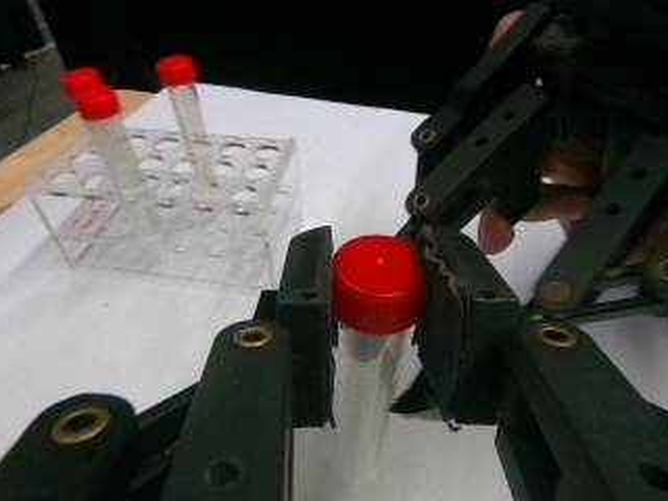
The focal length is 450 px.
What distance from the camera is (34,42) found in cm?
217.4

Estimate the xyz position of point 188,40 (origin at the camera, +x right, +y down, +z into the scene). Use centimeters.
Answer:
(-40.1, -58.0, 125.0)

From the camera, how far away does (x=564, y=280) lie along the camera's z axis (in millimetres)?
101

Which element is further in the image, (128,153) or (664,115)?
(128,153)

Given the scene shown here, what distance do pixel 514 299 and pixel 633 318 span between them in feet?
0.88

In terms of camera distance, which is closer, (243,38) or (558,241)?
(558,241)

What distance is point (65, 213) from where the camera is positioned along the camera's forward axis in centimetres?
36.6

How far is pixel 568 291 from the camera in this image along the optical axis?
100 mm

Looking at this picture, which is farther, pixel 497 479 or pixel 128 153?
pixel 128 153

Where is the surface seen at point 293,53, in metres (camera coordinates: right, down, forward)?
(-0.097, -0.472, 1.083)

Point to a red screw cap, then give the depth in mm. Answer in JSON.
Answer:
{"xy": [376, 282], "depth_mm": 87}

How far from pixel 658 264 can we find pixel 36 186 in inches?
12.28

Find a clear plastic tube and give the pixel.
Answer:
(366, 385)

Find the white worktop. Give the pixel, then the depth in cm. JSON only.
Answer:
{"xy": [17, 345], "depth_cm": 27.7}

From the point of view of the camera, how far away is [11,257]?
332 millimetres

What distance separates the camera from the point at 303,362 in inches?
3.03

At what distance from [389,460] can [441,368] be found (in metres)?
0.16

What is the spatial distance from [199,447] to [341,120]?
45.2 cm

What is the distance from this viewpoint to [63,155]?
0.970 feet

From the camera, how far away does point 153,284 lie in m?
0.31
